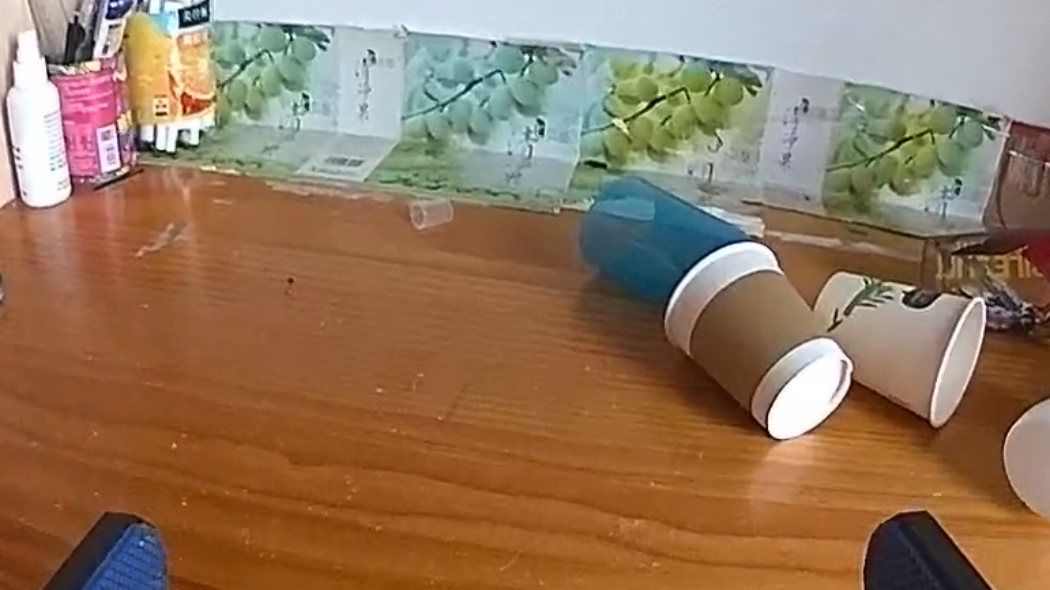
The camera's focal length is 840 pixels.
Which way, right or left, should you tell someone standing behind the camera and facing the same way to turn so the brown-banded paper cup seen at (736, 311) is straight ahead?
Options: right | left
right
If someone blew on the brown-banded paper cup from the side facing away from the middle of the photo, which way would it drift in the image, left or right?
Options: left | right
left
